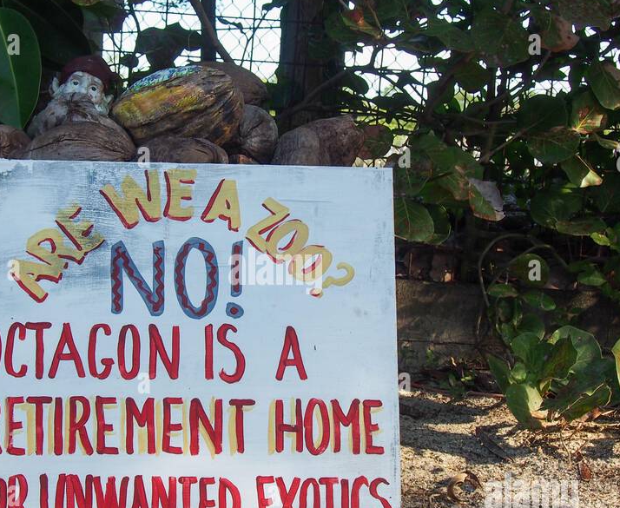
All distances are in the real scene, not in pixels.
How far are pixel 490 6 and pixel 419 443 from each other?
1.32m

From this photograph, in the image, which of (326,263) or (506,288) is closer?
(326,263)

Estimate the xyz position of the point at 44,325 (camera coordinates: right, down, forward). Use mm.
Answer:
(-636, 171, 2263)

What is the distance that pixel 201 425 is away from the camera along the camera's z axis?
7.42ft

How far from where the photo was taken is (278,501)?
2.25 metres

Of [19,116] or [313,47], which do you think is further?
[313,47]

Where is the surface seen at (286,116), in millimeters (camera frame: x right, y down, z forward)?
(-82, -483, 3412)

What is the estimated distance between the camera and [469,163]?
9.35 ft

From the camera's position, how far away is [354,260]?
2.43 m

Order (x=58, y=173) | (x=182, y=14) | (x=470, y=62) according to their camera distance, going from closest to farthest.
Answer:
(x=58, y=173), (x=470, y=62), (x=182, y=14)

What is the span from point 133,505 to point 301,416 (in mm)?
453

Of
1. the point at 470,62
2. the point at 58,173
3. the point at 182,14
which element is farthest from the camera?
the point at 182,14

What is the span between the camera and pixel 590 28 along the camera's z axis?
308 cm

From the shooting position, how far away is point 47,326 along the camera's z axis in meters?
2.26

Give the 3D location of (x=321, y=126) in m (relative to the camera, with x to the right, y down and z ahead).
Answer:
(0.03, -0.37, 2.80)

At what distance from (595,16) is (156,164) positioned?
4.10 ft

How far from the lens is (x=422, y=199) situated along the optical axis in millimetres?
2970

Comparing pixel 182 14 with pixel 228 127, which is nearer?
pixel 228 127

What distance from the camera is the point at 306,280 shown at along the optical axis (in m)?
2.39

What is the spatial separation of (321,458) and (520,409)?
700 mm

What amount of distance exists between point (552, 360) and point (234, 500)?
1.03 meters

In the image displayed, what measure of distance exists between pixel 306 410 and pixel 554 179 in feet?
5.05

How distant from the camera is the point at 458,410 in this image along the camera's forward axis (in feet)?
10.5
